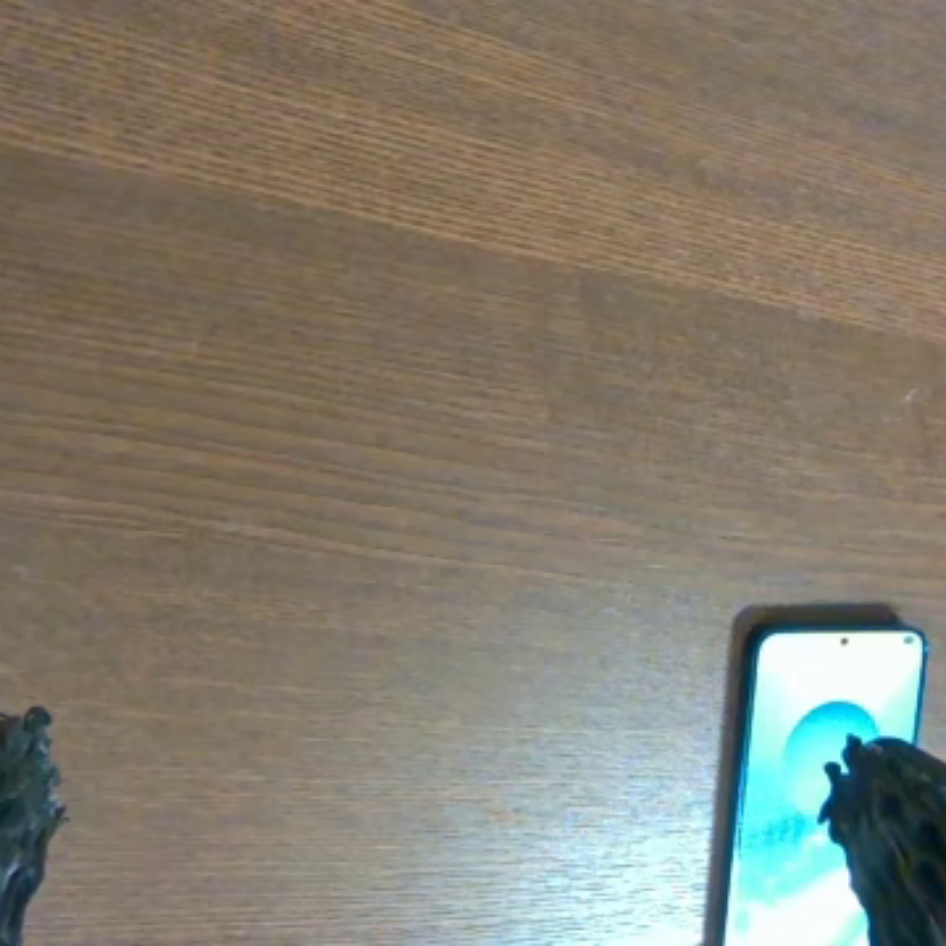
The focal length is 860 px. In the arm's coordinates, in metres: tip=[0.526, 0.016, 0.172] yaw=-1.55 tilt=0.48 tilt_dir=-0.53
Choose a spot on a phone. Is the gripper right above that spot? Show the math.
Phone: at (831, 679)
Spot straight below the gripper: (308, 552)
Error right in the picture ≈ 0.192 m
Error up in the picture ≈ -0.052 m
Picture right, in the arm's axes = (cos(yaw), sin(yaw)) = (cos(-1.55), sin(-1.55)) = (0.021, -1.000)
Picture up, in the arm's axes = (-sin(yaw), cos(yaw)) = (1.000, 0.021)
Move = error right * picture right + error up * picture up = 0.192 * (0.021, -1.000) + (-0.052) * (1.000, 0.021) = (-0.048, -0.193) m
New position = tip + move = (0.526, 0.016) + (-0.048, -0.193) = (0.478, -0.177) m
Distance to move = sqrt((-0.048)^2 + (-0.193)^2) = 0.199 m
Lined up (within 0.02 m)? 0.199 >= 0.02, so no
